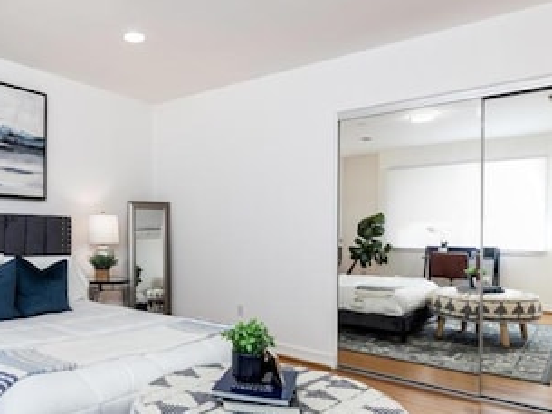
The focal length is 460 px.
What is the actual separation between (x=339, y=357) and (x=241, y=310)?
39.5 inches

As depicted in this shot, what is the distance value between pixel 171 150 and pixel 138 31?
1953 mm

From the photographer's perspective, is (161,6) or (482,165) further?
(482,165)

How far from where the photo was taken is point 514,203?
380 cm

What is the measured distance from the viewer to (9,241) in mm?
3556

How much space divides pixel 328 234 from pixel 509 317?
1.38 meters

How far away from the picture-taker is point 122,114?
4.93m

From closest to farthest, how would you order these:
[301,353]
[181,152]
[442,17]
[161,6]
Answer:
[161,6] → [442,17] → [301,353] → [181,152]

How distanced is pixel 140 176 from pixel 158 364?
3430mm

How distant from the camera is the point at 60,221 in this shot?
404 centimetres

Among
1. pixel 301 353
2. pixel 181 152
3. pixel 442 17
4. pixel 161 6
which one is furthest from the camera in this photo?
pixel 181 152

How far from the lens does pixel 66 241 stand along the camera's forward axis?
409cm

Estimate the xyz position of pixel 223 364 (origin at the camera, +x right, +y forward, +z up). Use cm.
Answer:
(-28, 231, -79)

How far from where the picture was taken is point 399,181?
416cm

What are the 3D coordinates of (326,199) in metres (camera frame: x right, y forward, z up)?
(0.37, 4.21, 0.05)

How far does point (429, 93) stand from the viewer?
3.90 m

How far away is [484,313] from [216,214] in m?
2.43

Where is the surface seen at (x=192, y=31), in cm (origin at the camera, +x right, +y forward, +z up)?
(-65, 347, 131)

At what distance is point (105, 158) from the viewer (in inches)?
185

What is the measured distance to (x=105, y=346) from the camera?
2189 mm

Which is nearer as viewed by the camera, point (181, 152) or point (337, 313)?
point (337, 313)

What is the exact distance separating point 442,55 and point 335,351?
2.46 metres
